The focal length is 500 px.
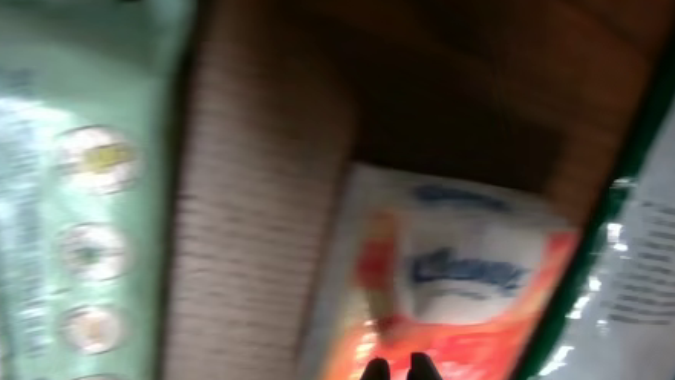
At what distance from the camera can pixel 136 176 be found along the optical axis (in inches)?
3.61

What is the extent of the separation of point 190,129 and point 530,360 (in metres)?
0.121

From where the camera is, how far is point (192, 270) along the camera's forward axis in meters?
0.127

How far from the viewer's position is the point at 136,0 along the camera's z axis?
0.321 ft

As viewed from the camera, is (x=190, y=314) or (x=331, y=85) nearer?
(x=331, y=85)

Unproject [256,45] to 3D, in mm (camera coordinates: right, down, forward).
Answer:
(-16, -30, 106)

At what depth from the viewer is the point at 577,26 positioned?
0.111 metres

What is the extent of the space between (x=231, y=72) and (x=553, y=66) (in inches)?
2.88

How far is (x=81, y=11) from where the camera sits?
8.9 cm

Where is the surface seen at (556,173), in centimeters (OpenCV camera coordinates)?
(5.8, -0.4, 12.6)

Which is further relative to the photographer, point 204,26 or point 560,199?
point 560,199

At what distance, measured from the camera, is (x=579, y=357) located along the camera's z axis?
5.68 inches

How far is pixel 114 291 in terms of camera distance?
0.100 metres

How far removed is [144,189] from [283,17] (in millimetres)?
44

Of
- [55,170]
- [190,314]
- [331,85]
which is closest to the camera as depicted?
[55,170]

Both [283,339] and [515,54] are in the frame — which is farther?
[283,339]

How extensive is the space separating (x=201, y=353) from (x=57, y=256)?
0.056 m

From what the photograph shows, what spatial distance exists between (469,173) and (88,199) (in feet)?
0.273

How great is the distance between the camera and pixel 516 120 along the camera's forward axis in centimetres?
11.9

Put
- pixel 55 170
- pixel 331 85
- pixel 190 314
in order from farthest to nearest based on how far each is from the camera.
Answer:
pixel 190 314, pixel 331 85, pixel 55 170

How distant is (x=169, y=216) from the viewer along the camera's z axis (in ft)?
0.393

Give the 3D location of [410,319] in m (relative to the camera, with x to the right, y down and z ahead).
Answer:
(0.016, 0.028, 0.107)

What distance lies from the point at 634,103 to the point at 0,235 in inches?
5.49
